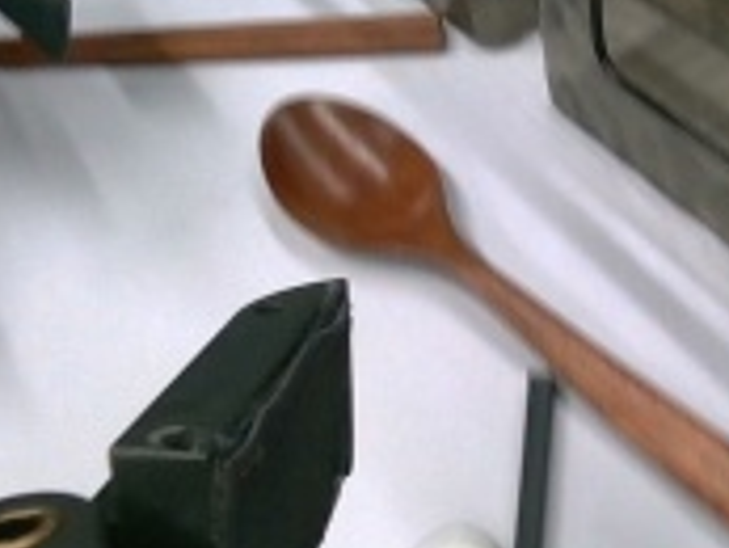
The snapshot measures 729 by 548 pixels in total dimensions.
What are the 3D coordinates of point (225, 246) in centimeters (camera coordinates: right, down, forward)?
(-3.8, -0.8, 27.5)

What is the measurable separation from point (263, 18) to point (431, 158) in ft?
0.389

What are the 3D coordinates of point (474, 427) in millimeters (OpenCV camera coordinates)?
(26, 36, 214)

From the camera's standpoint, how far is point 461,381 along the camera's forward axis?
223 millimetres

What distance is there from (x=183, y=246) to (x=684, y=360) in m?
0.148

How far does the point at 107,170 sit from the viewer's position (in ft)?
1.022

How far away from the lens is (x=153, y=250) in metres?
0.282

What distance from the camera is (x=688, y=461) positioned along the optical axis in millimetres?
186

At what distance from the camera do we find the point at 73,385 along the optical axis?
25.7 centimetres

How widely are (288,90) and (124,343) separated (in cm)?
10.4

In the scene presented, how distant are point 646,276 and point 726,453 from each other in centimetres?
5.8

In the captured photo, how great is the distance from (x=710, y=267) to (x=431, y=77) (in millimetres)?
119

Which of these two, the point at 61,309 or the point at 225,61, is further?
the point at 225,61

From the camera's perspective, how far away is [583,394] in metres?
0.206

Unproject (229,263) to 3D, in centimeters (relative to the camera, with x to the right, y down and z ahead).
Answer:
(-3.6, -0.3, 27.0)

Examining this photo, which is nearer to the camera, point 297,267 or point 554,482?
point 554,482

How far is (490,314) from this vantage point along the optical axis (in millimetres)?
233

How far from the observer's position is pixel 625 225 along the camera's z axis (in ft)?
0.788

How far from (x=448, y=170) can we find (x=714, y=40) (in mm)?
100

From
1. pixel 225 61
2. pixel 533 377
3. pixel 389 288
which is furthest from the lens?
pixel 225 61

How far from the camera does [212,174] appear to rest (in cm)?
29.7

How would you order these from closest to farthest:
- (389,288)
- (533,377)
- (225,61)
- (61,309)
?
(533,377) → (389,288) → (61,309) → (225,61)

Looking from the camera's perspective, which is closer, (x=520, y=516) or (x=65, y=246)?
(x=520, y=516)
